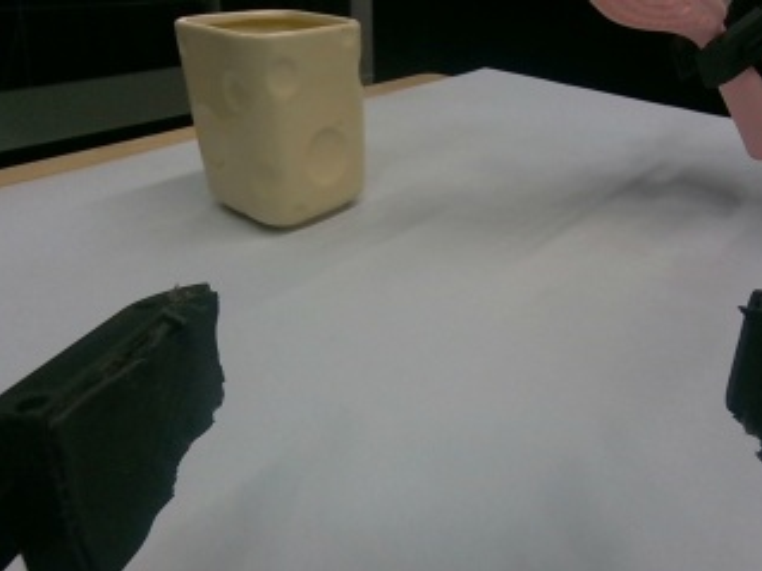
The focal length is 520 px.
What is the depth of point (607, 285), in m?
0.281
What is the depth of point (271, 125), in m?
0.273
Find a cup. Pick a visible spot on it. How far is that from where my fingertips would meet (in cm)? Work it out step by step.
Where the fingertips would meet: pixel (469, 321), depth ≈ 11.4 cm
Cup: pixel (275, 113), depth ≈ 27.0 cm
Ahead = object depth - fingertip depth = 27.0 - 11.4 = 15.6 cm
Right of the fingertips ≈ -8.8 cm
Down from the fingertips ≈ -9.8 cm
Straight-line distance = √(ahead² + right² + down²) = √(15.6² + (-8.8)² + (-9.8)²) = 20.4 cm
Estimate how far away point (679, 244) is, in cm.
32.1
